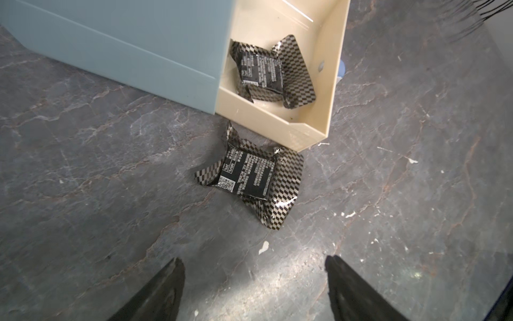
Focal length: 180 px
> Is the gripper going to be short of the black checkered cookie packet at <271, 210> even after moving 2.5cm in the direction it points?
Yes.
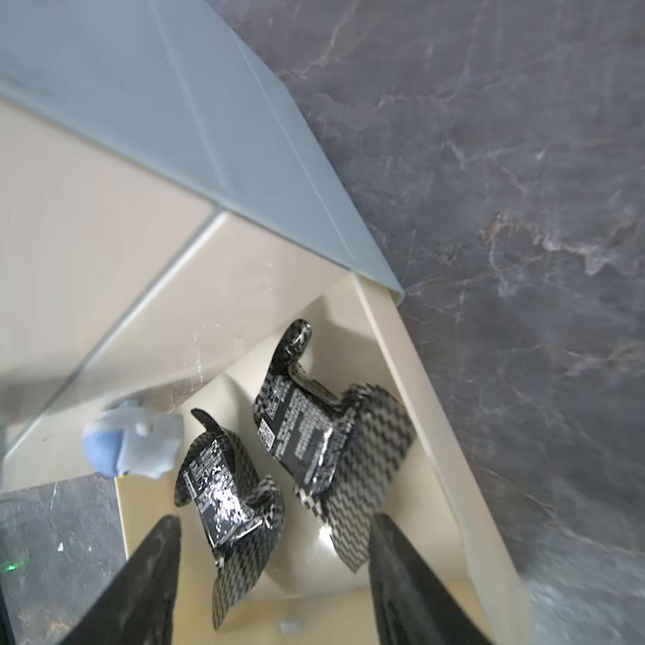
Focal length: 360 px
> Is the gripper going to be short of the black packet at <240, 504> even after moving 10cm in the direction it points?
No.
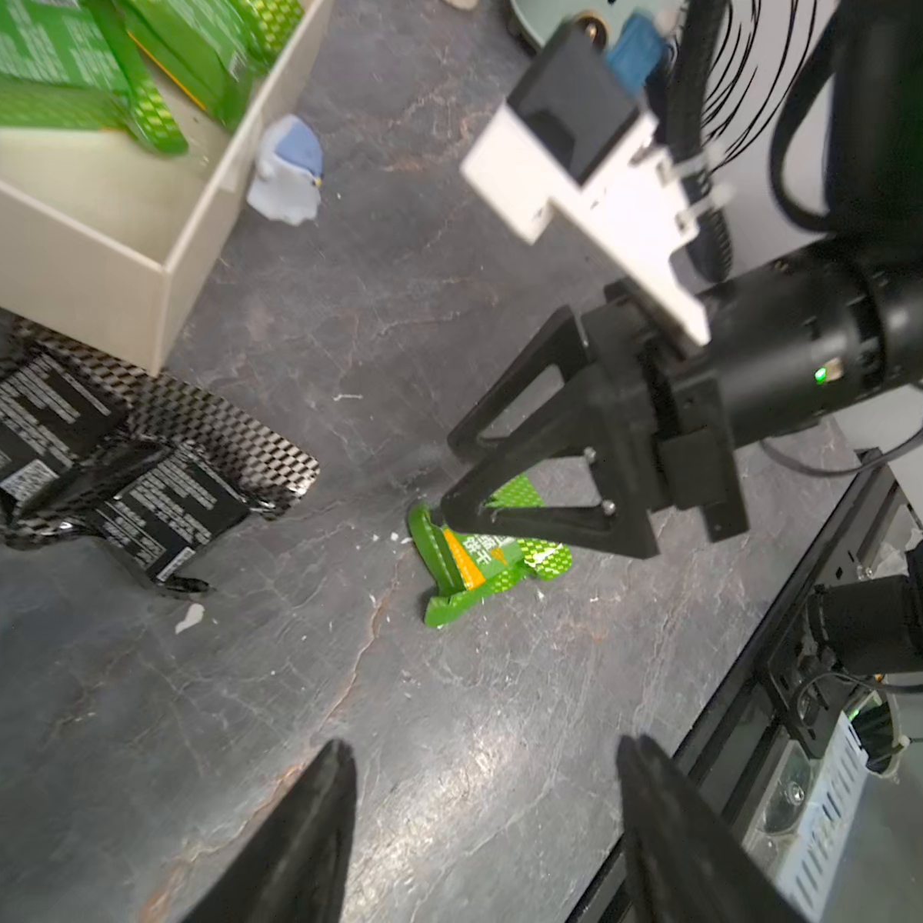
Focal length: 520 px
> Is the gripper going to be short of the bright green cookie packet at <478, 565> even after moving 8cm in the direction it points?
Yes.
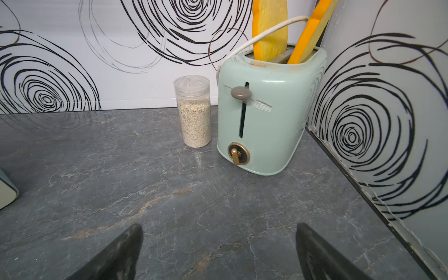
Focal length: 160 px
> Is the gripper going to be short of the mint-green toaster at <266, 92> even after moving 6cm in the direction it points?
Yes.
